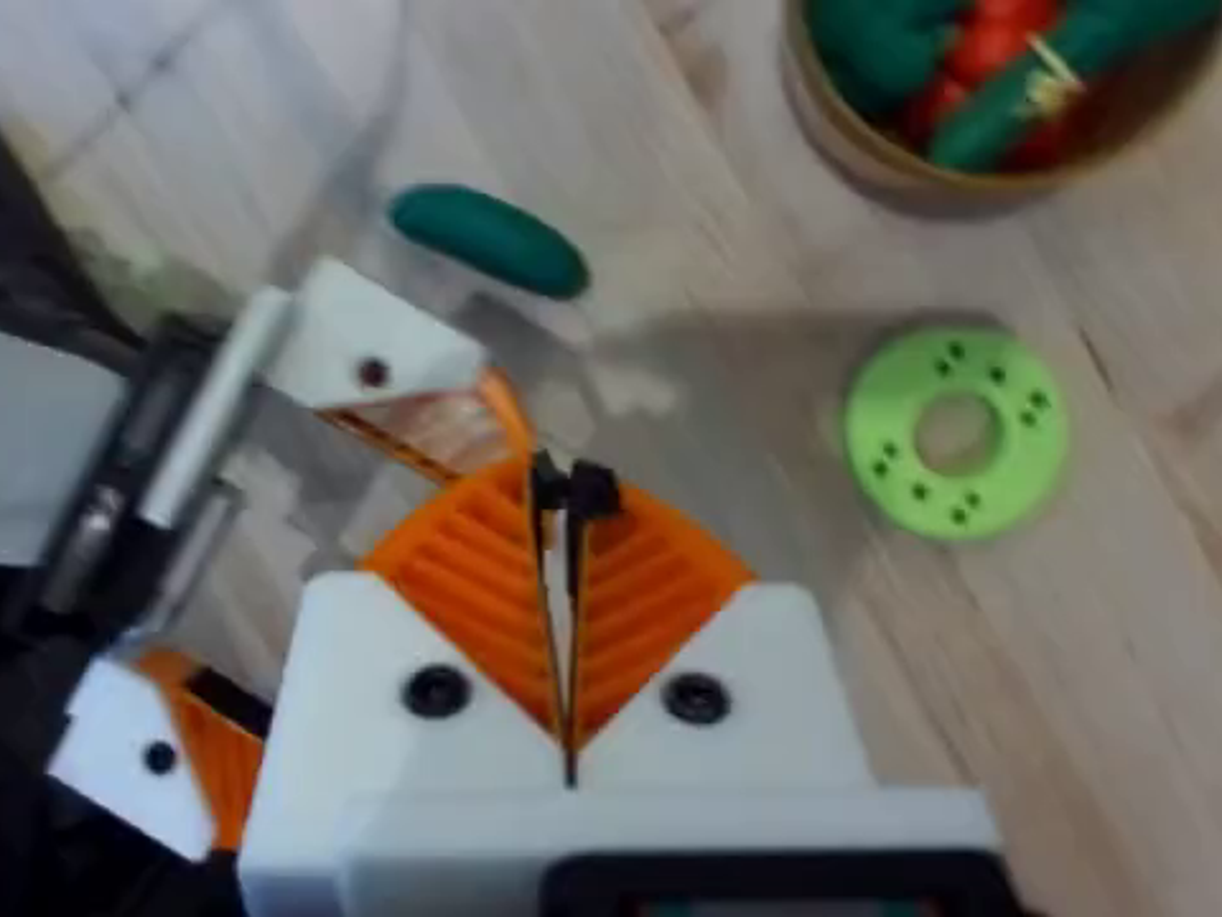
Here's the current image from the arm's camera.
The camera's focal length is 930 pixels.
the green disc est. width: 0.09 m
